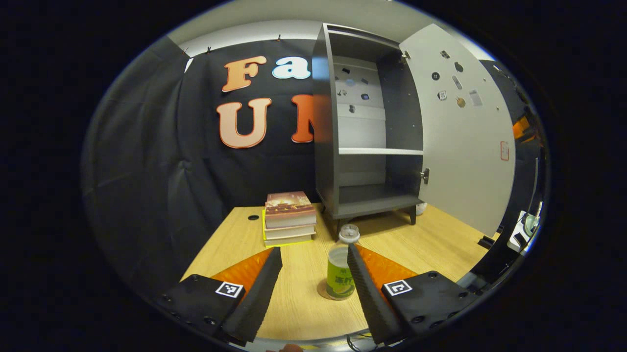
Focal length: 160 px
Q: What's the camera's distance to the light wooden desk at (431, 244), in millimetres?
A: 391 millimetres
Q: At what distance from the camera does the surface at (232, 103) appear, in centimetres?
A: 73.1 centimetres
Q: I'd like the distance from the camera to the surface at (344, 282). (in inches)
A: 8.3 inches
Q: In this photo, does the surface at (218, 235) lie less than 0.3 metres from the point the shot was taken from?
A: No
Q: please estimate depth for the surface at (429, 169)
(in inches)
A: 17.5 inches
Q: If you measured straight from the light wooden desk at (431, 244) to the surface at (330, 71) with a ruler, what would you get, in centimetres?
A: 73.3 centimetres
